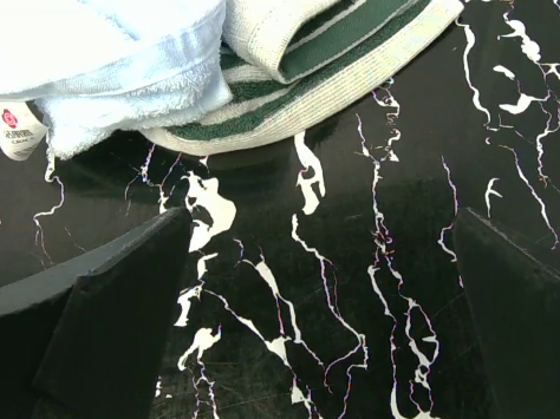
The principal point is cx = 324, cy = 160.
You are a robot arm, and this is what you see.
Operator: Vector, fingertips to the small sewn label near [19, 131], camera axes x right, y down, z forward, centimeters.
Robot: (-14.4, -3.3, 7.0)
